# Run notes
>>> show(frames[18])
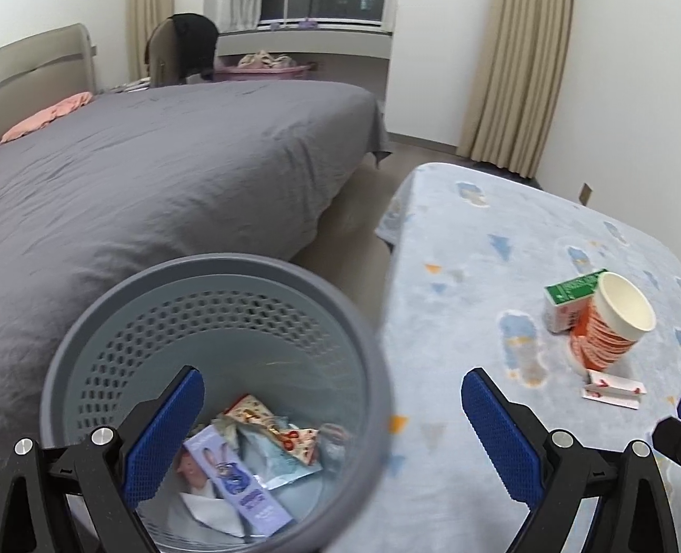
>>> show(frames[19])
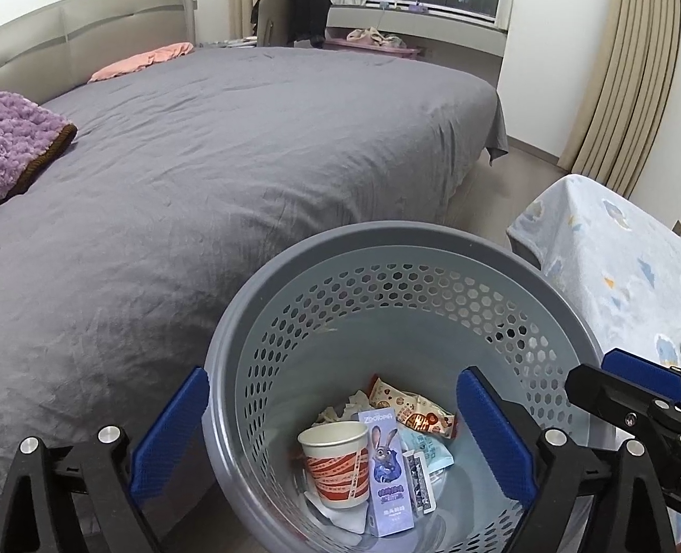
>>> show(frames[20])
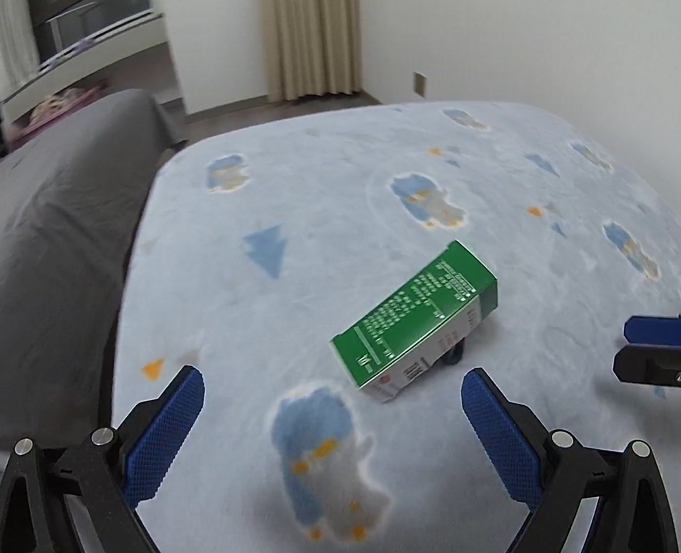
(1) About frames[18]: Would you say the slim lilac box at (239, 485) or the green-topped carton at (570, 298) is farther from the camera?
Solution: The slim lilac box
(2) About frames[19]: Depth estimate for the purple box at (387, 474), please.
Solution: 0.300 m
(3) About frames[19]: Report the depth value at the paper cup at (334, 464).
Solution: 0.267 m
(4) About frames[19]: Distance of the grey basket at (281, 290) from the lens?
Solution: 0.224 m
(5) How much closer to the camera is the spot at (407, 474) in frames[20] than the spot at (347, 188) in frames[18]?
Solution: 1.350 m
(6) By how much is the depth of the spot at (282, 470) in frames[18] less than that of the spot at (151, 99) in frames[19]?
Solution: 0.216 m
